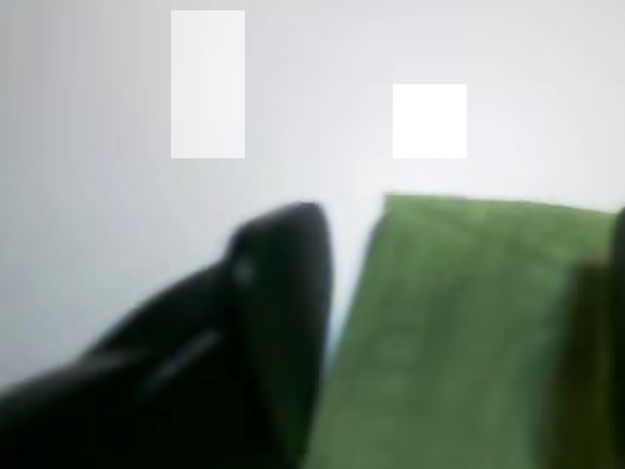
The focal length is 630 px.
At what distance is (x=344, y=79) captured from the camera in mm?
122

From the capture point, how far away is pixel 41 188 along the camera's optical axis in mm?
115

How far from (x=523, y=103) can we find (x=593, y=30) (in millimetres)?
25

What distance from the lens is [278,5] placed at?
5.00 inches

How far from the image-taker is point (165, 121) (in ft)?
0.39

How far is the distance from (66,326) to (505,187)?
76 mm

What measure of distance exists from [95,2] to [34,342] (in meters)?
0.06

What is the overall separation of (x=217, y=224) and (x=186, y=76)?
0.03 m

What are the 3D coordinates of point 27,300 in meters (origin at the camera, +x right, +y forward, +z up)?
(-0.042, 0.109, -0.011)

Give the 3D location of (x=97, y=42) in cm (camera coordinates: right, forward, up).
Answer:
(-3.5, 12.3, 3.2)

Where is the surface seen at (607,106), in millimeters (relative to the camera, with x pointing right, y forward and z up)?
(59, 120, 27)

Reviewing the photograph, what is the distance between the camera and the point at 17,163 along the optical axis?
0.12 metres

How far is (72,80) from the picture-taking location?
121mm

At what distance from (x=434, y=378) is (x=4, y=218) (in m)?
0.07

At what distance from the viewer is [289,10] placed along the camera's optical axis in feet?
0.41

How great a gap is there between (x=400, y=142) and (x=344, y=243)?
2.2cm

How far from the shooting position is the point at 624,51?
0.408 ft

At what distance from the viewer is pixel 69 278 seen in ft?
0.36
